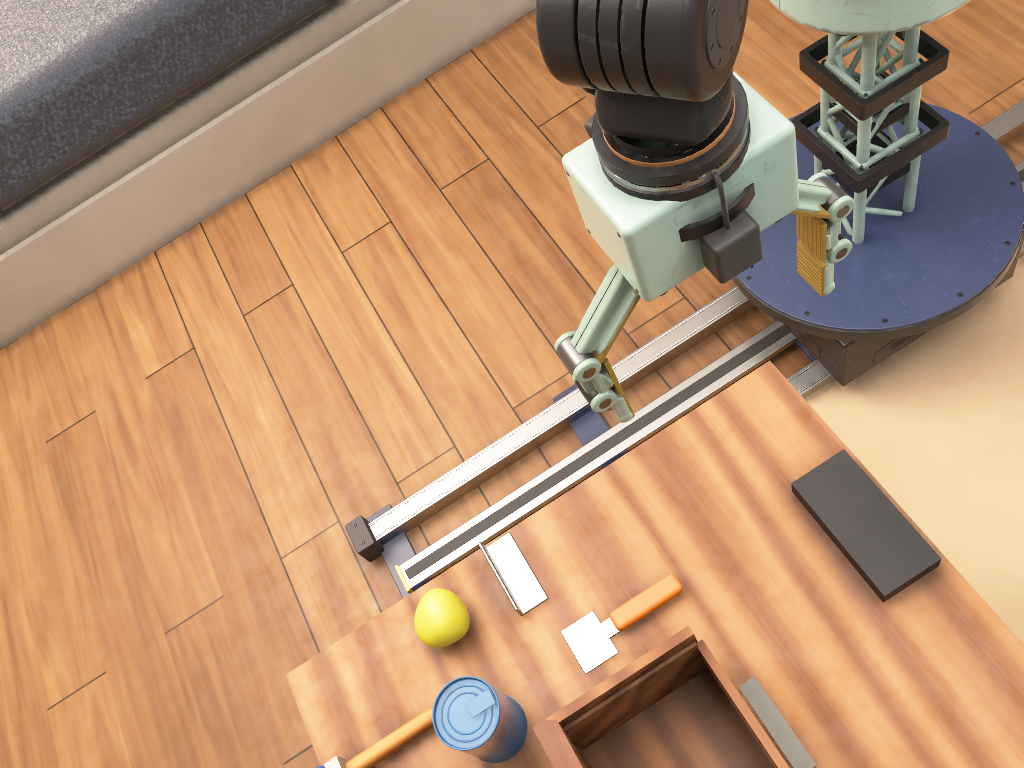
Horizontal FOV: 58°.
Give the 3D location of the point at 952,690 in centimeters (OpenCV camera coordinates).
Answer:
(37.1, 25.8, 78.5)

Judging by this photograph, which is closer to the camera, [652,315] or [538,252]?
[652,315]

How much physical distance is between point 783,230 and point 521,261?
64.5 cm

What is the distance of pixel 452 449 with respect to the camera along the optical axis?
1.899 m

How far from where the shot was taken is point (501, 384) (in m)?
1.939

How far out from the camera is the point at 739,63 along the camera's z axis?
2.165m

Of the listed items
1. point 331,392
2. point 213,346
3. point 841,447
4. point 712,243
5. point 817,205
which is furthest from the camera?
point 213,346

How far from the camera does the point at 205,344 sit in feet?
7.314

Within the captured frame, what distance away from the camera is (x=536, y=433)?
181.6 cm

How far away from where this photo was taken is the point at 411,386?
2.001 meters

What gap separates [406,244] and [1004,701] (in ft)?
5.500

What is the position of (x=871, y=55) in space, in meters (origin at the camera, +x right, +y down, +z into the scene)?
(0.476, -0.435, 1.235)

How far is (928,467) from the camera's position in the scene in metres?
1.593

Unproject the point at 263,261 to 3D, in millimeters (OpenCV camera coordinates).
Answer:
(-614, -303, 2304)

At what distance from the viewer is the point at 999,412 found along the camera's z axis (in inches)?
63.10

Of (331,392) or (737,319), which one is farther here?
(331,392)

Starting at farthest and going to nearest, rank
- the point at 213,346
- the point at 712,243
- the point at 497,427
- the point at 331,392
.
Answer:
the point at 213,346 → the point at 331,392 → the point at 497,427 → the point at 712,243

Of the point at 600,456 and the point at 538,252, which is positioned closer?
the point at 600,456

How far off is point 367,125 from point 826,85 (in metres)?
1.405

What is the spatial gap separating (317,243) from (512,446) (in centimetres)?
81.2

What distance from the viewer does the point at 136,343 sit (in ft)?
7.535

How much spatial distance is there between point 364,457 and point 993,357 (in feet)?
3.989
